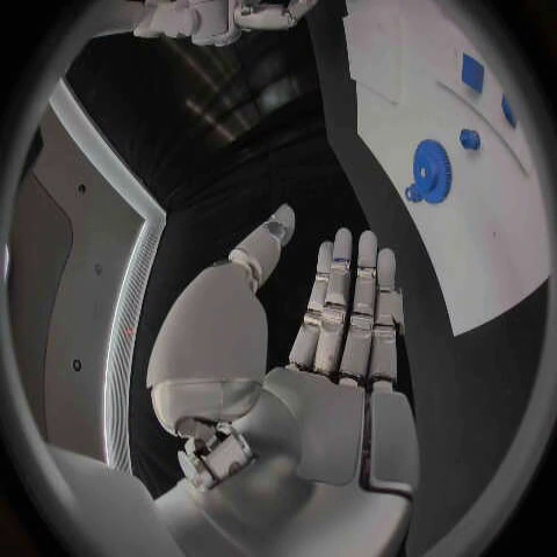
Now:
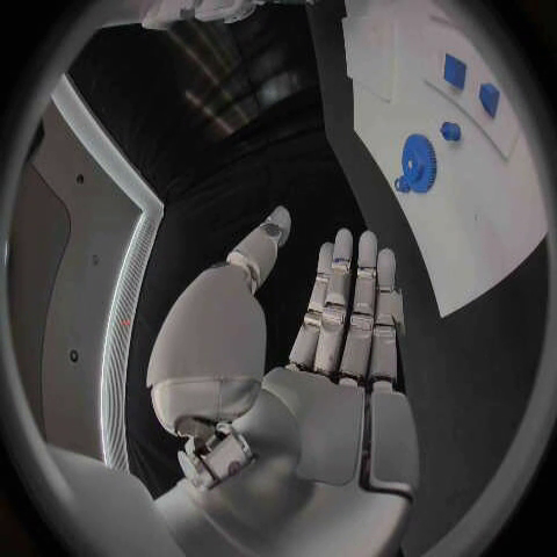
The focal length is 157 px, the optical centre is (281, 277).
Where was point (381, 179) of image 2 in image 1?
[388, 185]
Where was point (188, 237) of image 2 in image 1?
[190, 246]
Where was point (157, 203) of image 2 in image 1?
[159, 212]
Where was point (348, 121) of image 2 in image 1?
[351, 124]
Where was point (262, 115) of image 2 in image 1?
[263, 121]
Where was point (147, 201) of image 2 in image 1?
[149, 210]
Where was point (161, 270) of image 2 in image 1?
[164, 280]
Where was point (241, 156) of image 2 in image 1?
[243, 163]
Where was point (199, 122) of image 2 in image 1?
[199, 132]
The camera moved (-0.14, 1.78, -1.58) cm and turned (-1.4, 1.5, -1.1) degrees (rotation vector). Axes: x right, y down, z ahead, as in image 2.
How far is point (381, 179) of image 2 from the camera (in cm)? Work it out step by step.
Match in image 1: (388, 185)
Lens distortion: too large to triangulate
Depth: about 25.8 cm
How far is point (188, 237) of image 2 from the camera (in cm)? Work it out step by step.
Match in image 1: (190, 246)
Lens distortion: too large to triangulate
Depth: about 102.8 cm
